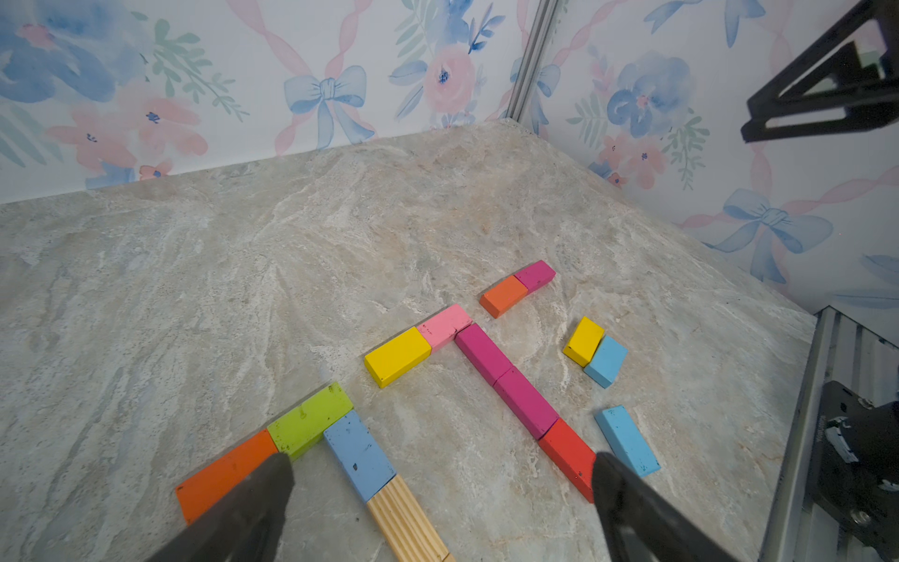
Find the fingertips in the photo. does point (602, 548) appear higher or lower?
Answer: Lower
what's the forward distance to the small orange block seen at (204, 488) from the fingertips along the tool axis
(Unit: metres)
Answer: 0.071 metres
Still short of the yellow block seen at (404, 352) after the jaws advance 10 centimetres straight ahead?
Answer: Yep
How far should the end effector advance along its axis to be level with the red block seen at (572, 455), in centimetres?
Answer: 12.1 centimetres
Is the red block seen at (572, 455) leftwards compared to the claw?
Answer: Nope
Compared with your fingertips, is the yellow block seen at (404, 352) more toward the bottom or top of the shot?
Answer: Top
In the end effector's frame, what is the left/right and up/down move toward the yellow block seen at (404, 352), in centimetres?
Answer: Left: 3.8 centimetres, then down: 10.7 centimetres
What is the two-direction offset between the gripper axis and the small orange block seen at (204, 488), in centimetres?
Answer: Left: 16.3 centimetres, then down: 12.5 centimetres
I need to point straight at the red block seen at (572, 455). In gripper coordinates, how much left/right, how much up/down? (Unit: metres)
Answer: Right: 0.114 metres, then down: 0.162 metres
